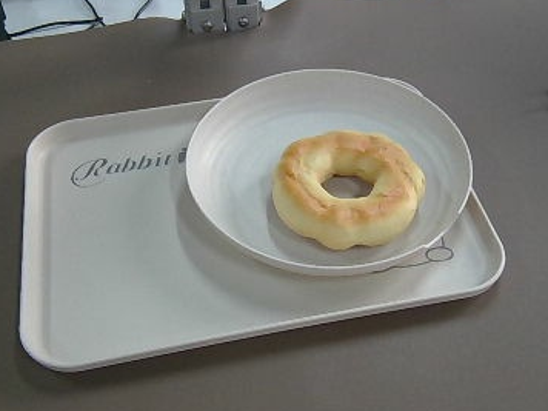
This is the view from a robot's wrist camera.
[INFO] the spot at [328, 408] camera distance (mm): 400
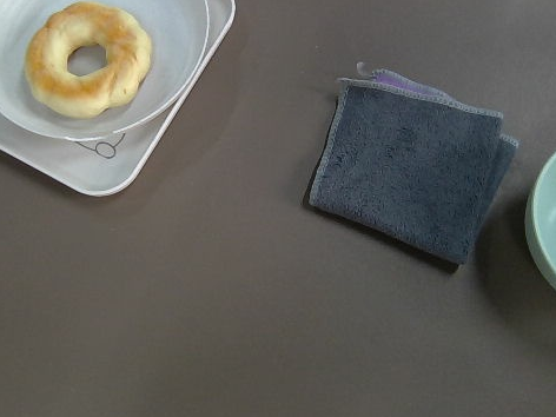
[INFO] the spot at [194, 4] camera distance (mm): 452
